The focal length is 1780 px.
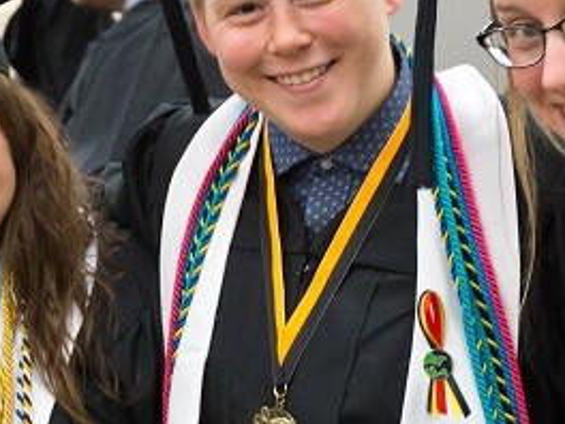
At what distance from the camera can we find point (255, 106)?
2492mm

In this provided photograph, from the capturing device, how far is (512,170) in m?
2.51

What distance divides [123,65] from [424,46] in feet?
6.75

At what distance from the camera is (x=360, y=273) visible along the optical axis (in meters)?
2.45

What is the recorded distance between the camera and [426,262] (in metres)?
2.40

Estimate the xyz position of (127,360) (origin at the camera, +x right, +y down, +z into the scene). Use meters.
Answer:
(-0.22, 0.21, 2.57)

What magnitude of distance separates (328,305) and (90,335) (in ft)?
1.17

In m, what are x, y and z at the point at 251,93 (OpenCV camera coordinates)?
(-0.04, -0.16, 2.44)

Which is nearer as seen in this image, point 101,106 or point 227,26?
point 227,26

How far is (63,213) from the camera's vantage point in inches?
101

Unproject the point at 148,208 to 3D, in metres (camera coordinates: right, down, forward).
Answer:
(-0.21, 0.00, 2.74)

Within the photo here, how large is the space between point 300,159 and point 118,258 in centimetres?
34

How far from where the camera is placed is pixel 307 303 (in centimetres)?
243

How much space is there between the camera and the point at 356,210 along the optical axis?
97.0 inches

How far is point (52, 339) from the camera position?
2.49 m

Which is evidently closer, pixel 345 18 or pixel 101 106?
pixel 345 18

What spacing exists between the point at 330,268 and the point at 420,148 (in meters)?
0.20

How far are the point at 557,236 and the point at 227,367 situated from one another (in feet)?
1.59

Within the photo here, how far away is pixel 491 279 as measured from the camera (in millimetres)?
2408

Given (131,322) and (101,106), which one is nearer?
(131,322)

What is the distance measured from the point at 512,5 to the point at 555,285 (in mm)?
494
